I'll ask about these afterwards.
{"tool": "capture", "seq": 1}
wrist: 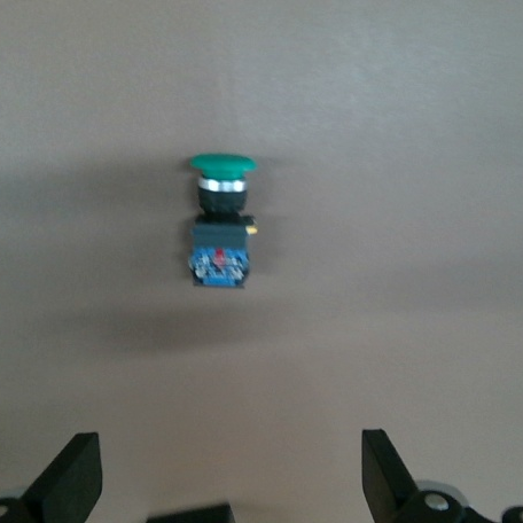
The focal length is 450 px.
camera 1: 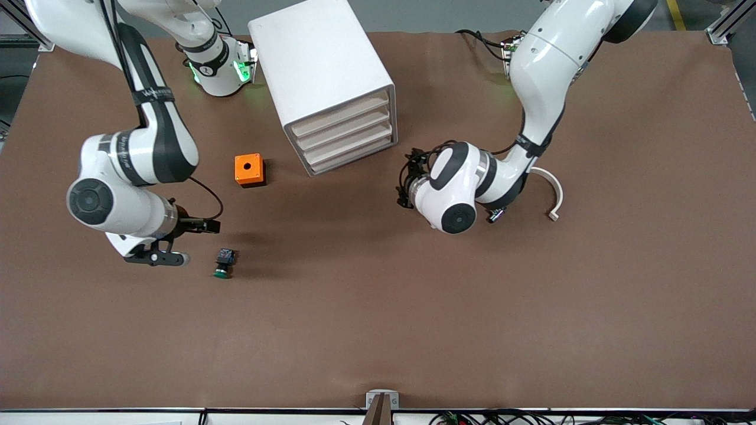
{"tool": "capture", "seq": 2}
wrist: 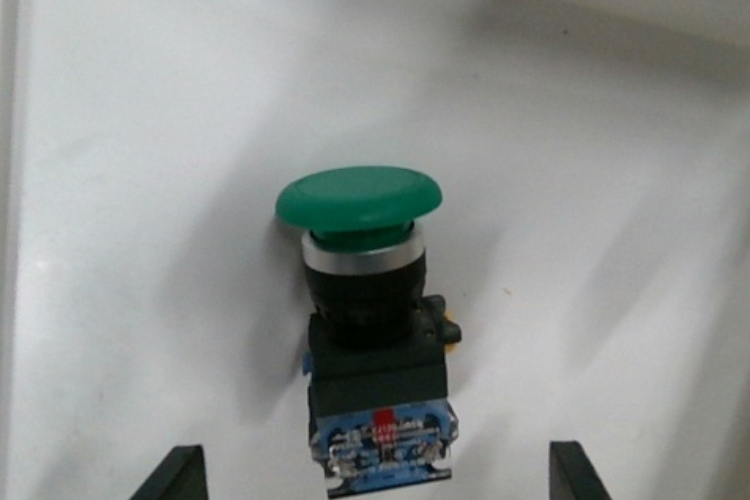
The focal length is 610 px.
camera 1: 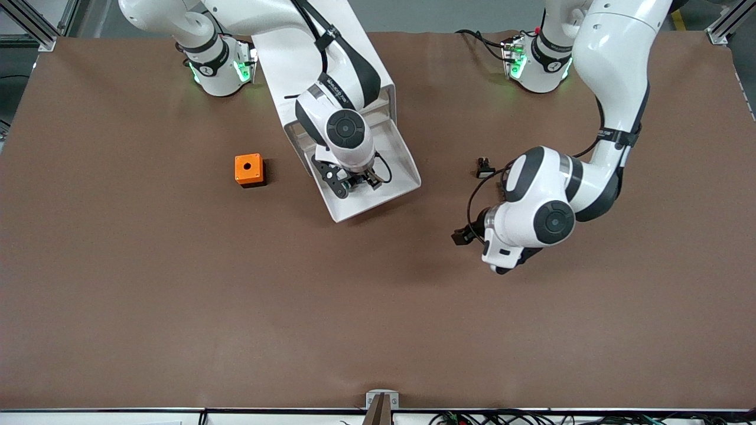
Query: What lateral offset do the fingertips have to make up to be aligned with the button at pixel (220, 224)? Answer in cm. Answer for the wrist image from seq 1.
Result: 1.2 cm left.
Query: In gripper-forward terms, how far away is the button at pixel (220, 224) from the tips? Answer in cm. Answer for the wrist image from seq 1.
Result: About 10.8 cm, forward only.
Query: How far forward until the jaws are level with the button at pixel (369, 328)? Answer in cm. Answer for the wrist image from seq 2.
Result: Around 0.8 cm forward.
